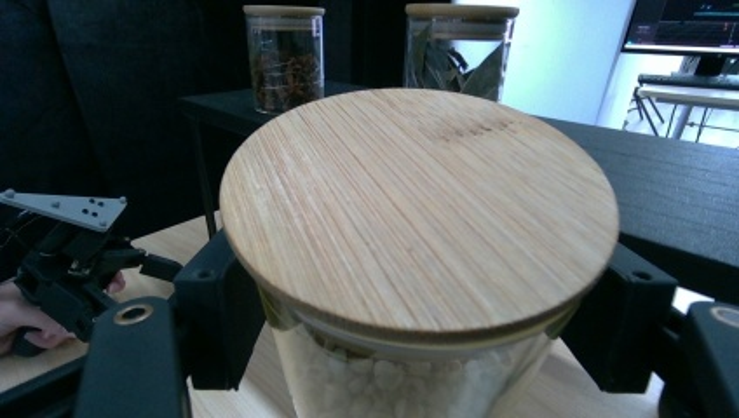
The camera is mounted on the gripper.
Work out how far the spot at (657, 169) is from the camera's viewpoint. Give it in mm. ~227 mm
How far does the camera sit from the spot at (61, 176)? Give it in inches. ~41.6 in
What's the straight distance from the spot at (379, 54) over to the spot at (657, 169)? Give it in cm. ~150.5 cm
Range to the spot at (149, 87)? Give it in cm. ~114.5 cm
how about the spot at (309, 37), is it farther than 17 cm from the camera Yes
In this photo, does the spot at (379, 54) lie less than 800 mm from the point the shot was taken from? No
